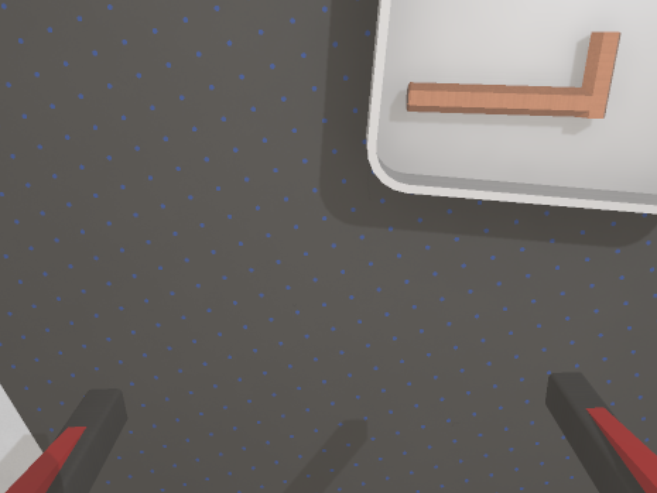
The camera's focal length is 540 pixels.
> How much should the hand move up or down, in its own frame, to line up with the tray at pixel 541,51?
up 72 millimetres
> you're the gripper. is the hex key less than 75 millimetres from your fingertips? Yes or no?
no
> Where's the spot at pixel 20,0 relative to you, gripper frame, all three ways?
left 90 millimetres, then up 85 millimetres, then forward 73 millimetres
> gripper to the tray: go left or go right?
right
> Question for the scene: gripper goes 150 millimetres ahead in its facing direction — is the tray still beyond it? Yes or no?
no
